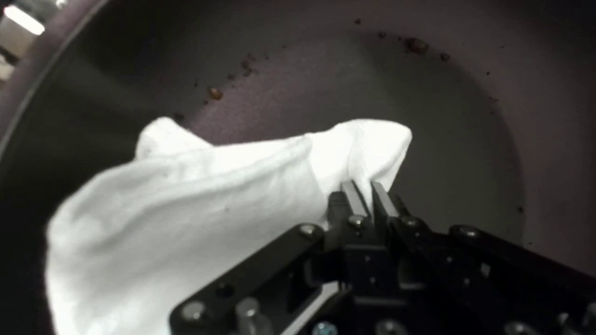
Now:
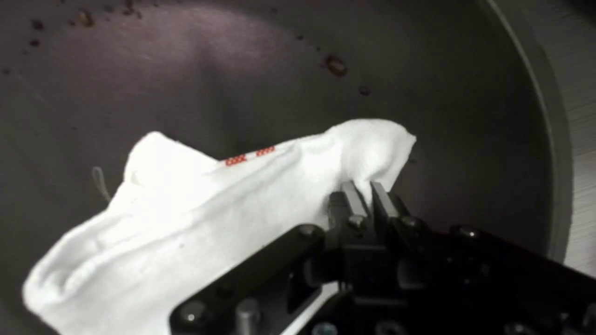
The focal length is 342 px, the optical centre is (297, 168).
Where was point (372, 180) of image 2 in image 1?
moved
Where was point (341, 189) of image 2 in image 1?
moved
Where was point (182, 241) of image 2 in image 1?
hidden
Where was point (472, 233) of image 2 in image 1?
on the gripper
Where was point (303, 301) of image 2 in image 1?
on the gripper
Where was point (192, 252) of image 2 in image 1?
hidden
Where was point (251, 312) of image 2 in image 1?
on the gripper
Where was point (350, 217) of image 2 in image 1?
on the gripper
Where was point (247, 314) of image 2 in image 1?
on the gripper
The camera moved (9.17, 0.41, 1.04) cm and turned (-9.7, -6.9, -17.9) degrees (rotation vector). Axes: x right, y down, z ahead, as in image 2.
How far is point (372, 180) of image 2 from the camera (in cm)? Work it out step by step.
Match in image 1: it moved, so can't triangulate
Estimated depth ≈ 16.7 cm
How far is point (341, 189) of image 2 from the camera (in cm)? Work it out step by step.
Match in image 1: it moved, so can't triangulate
Estimated depth ≈ 16.7 cm
